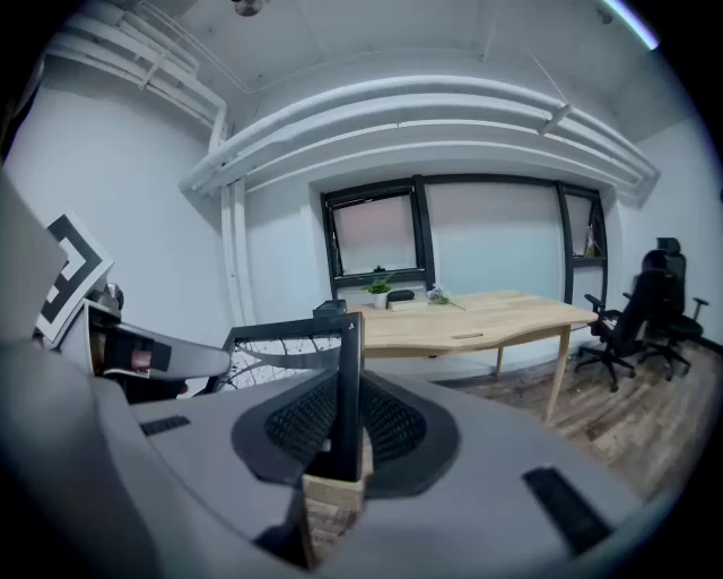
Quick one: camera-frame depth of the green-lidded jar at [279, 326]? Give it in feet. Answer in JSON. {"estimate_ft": null}
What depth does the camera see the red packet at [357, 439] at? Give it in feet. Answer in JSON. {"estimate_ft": null}
